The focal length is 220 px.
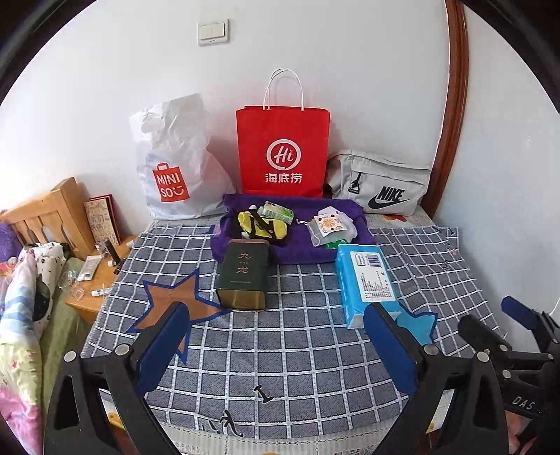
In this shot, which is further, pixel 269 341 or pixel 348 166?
pixel 348 166

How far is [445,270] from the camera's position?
426 millimetres

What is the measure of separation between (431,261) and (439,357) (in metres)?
0.527

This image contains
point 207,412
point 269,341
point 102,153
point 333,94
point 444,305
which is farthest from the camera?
point 102,153

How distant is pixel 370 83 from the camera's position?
1.536 feet

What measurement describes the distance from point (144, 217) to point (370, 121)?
2.921ft

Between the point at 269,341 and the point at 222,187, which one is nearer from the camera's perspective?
the point at 269,341

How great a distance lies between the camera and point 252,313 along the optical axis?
0.358 metres

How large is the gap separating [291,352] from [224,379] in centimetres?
11.2

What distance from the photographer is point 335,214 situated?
0.518 metres

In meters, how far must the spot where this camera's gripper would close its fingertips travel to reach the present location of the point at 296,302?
0.259

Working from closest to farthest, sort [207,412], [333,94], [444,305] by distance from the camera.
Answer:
[207,412]
[444,305]
[333,94]

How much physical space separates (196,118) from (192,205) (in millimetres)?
218

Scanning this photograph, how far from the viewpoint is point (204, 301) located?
371 mm

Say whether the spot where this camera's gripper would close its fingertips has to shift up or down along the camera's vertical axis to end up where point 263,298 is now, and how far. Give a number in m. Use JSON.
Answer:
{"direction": "down", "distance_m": 0.052}

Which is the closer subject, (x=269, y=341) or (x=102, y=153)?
(x=269, y=341)

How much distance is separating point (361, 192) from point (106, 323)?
27.48 inches

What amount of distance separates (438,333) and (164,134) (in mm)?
690

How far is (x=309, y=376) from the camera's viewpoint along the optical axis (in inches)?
10.83

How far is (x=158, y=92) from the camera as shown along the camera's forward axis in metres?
0.452

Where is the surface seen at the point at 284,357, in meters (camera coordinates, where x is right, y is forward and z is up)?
(0.012, 0.300, -0.175)

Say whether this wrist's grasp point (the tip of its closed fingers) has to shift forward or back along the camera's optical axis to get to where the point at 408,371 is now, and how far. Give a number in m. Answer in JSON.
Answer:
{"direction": "back", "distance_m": 0.068}

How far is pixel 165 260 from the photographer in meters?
0.446

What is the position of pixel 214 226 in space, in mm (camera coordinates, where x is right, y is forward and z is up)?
(-160, 534, 42)

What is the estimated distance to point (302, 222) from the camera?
1.797ft

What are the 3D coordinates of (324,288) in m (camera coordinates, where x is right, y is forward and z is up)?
(0.093, 0.404, -0.086)

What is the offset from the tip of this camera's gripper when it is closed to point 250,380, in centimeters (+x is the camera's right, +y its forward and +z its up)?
(-3.8, 13.8, -16.6)
